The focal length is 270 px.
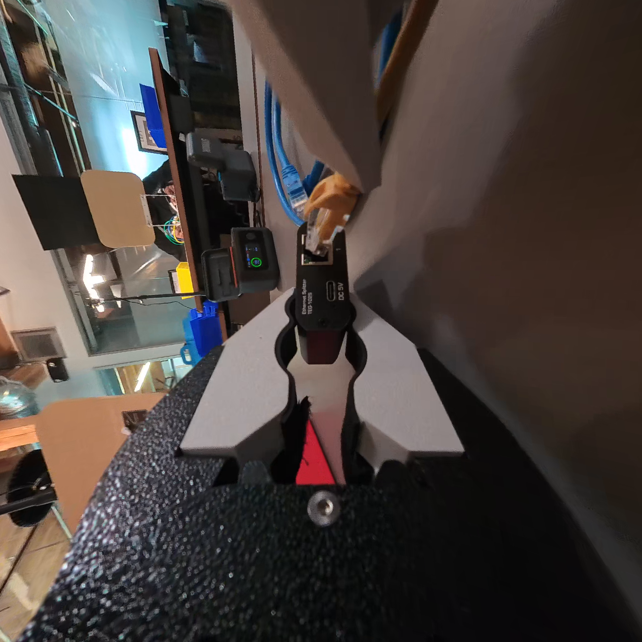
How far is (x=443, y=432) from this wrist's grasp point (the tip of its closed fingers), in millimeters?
100

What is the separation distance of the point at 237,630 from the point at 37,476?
2.45 meters

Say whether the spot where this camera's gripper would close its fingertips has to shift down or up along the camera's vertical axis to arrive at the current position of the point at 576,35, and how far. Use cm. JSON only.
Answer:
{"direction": "up", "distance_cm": 4.1}

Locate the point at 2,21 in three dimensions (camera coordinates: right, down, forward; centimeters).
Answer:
(-280.5, -263.4, 237.2)

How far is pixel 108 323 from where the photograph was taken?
3491mm

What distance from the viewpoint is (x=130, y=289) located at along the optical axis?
3437 millimetres

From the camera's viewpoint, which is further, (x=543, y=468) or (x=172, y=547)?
(x=543, y=468)

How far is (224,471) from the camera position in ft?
0.20

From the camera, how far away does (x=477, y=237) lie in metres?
0.08

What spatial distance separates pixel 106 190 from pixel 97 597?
169.1 cm

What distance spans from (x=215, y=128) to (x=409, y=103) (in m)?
4.04

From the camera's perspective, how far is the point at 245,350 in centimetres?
9.2

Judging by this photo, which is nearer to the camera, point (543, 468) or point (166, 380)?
point (543, 468)

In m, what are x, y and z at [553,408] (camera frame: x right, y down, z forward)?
(0.056, 0.021, 0.065)

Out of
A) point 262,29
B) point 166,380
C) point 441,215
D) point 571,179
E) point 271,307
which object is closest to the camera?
point 262,29

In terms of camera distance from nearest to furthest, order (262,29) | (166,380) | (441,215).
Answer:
(262,29) → (441,215) → (166,380)

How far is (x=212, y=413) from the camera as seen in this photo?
0.234 feet

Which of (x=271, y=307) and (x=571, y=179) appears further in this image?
(x=271, y=307)

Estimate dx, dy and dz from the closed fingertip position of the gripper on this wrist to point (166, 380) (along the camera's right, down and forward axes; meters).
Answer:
(-2.379, 0.928, 3.991)

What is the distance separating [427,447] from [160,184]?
7.658ft

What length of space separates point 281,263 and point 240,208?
1.38m

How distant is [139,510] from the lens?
0.05 metres

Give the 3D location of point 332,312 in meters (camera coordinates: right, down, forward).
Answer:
(0.004, -0.003, 0.105)

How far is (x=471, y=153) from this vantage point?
0.08 m

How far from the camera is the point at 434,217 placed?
0.09 metres

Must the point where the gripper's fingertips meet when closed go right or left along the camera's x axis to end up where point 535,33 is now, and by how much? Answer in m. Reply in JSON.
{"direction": "right", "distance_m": 0.047}

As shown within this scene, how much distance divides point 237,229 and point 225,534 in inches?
13.14
